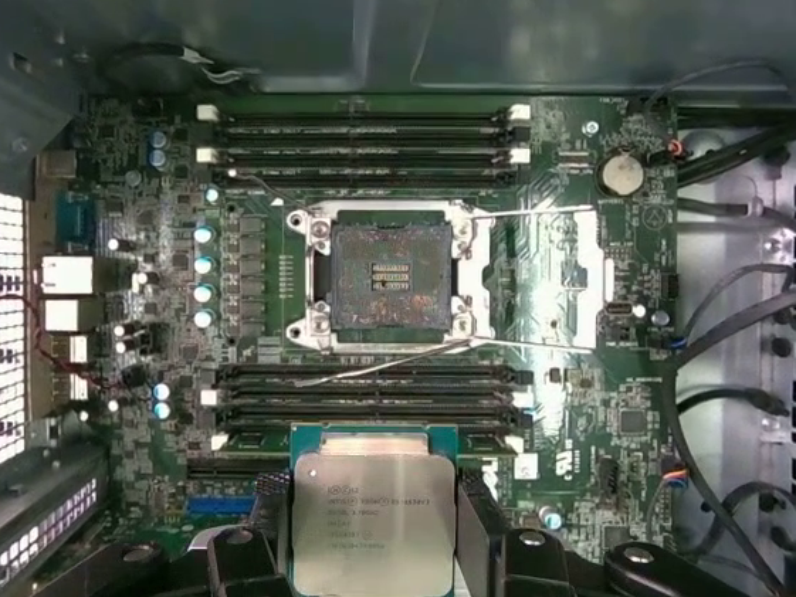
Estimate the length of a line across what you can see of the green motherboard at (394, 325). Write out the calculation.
Physical span ≈ 28.0 cm
Edge pixels: (110, 322), (671, 329)
Span in pixels = sqrt((671 - 110)^2 + (329 - 322)^2) = 561 px
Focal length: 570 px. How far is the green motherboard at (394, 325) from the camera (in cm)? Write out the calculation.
Depth = focal length * physical span / span in pixels = 570 * 28.0 / 561 = 28.4 cm
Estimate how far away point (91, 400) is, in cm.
27.8
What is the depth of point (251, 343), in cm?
28.1
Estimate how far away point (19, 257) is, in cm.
24.3
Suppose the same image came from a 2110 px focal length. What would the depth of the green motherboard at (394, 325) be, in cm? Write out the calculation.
Depth = focal length * physical span / span in pixels = 2110 * 28.0 / 561 = 105.3 cm
